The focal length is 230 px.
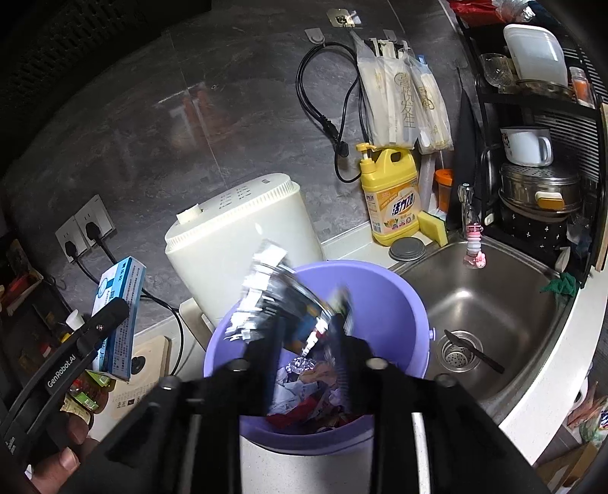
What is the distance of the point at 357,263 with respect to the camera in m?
0.241

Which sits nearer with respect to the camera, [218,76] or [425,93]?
[218,76]

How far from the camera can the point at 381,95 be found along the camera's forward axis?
0.387m

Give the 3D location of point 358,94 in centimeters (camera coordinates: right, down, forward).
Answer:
(12.7, -38.3, 43.0)

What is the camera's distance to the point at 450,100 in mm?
400

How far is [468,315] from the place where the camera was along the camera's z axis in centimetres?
46.2

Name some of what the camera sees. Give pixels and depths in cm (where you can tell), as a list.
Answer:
- silvery foil wrapper [266, 300]
- steel sink [490, 304]: 43.5 cm
- white round appliance [236, 243]: 24.9 cm
- purple bucket [395, 300]: 20.2 cm

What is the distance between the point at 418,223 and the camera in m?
0.530

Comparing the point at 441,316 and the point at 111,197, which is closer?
the point at 111,197

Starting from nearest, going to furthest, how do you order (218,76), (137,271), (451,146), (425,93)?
1. (137,271)
2. (218,76)
3. (425,93)
4. (451,146)

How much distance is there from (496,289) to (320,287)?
18.36 inches

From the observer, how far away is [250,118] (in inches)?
15.56

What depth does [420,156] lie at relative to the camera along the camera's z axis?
0.509 m

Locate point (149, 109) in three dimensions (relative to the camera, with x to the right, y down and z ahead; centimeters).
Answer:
(-30.5, -29.9, 31.2)

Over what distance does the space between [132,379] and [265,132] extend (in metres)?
0.613

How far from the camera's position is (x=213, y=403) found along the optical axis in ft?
0.204

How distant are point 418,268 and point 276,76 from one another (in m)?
0.509

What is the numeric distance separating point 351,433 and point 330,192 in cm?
48.4
